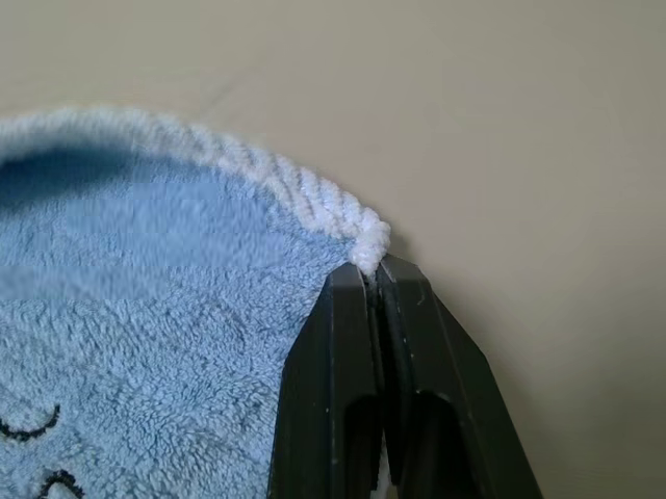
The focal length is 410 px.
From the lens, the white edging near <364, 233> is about 9.8 cm away.
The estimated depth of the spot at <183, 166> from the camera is 10.7 cm.
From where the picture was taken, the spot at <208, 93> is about 12.8 cm away.
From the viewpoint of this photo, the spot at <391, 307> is 7.4 cm away.
